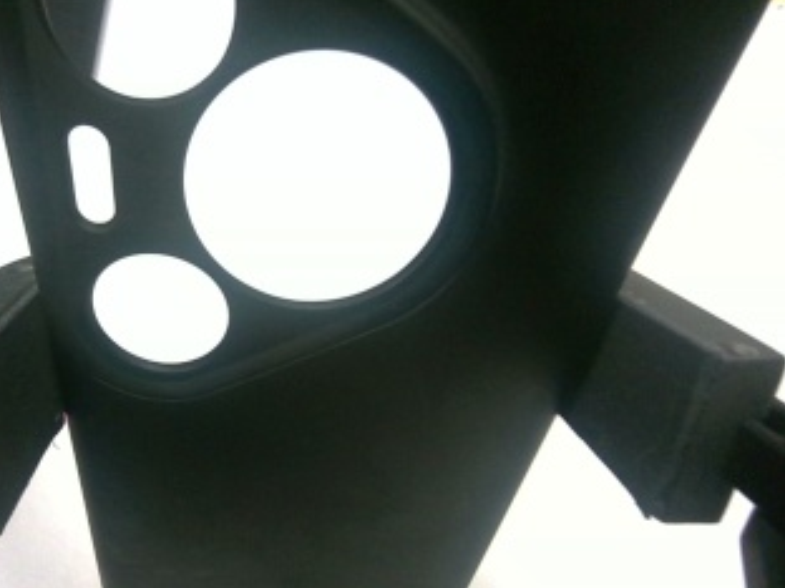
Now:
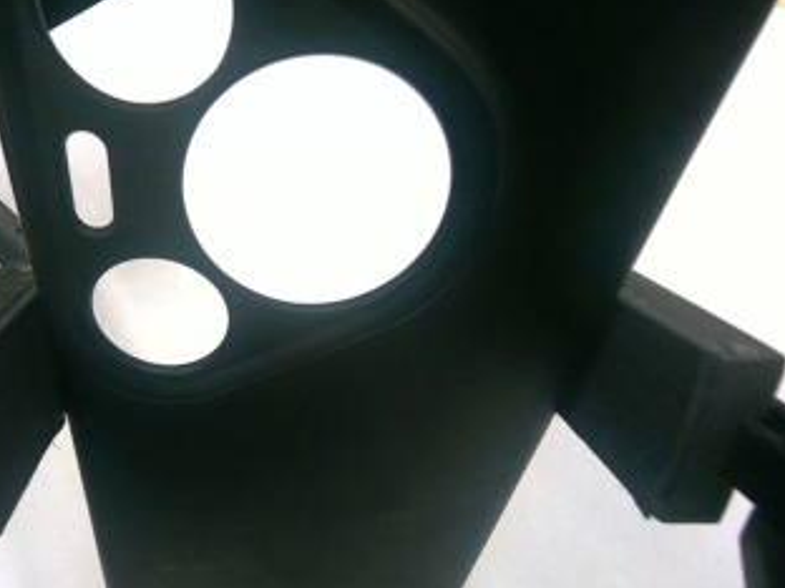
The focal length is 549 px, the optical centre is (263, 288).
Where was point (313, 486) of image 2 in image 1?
moved
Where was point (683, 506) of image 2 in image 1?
on the gripper
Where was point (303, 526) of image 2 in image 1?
moved
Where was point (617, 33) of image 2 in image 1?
on the gripper
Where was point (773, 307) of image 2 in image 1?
out of view
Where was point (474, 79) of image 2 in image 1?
on the gripper
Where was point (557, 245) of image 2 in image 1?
on the gripper
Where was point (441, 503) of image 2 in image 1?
on the gripper
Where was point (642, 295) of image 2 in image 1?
on the gripper
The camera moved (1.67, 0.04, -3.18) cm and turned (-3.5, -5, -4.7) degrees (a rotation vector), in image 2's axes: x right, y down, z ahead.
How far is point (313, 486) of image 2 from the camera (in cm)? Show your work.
Same point in image 1: it moved, so can't triangulate
Depth ≈ 8.9 cm
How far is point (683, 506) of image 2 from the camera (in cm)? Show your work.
Same point in image 1: it moves with the camera, so can't triangulate
Depth ≈ 7.0 cm
